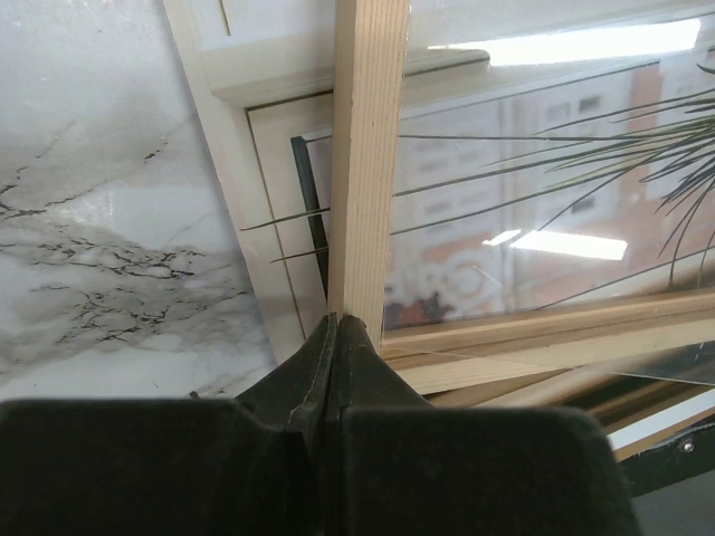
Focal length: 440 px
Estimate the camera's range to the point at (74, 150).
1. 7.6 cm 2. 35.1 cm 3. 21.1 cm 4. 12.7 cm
4
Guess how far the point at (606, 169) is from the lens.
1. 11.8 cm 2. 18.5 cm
2
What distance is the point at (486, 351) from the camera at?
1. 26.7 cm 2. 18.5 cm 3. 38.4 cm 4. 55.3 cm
2
